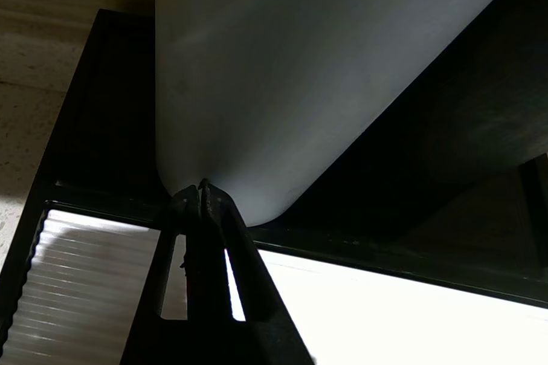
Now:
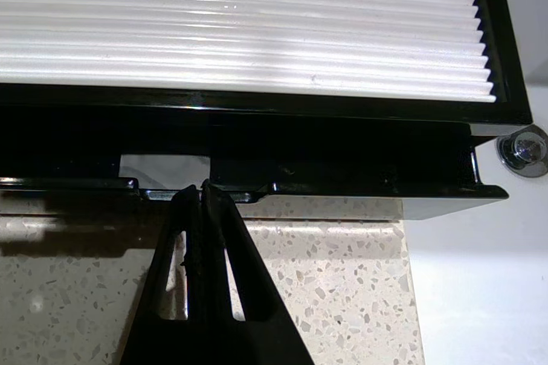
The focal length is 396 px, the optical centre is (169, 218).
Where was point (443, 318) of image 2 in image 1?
out of view
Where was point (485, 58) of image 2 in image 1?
out of view
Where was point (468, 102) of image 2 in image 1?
out of view
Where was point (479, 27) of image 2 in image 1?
out of view
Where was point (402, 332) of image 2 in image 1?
out of view
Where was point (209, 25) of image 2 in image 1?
out of view
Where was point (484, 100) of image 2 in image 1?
out of view
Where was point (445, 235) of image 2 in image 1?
out of view
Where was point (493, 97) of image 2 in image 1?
out of view
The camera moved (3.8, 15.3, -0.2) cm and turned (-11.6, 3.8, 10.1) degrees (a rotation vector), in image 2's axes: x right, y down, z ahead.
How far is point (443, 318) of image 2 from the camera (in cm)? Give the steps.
Same point in image 1: out of view, so can't triangulate
Depth by eye ≈ 30.3 cm
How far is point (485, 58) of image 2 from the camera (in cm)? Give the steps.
Same point in image 1: out of view, so can't triangulate
Depth by eye ≈ 12.9 cm
